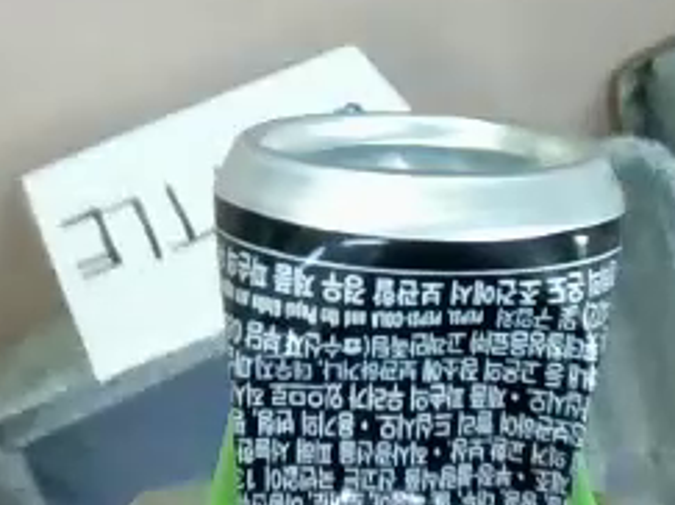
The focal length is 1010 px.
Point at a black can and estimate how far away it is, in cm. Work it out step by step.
Pixel: (420, 351)
Endpoints: (229, 442), (581, 467)
Span in pixels = √((581 − 229)² + (467 − 442)²) = 353 px
True span ≈ 4.0 cm
Distance = focal length × true span / span in pixels = 1010 × 4.0 / 353 = 11.4 cm
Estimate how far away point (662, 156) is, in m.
0.33
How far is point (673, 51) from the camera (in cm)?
40.5
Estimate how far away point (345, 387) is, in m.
0.11
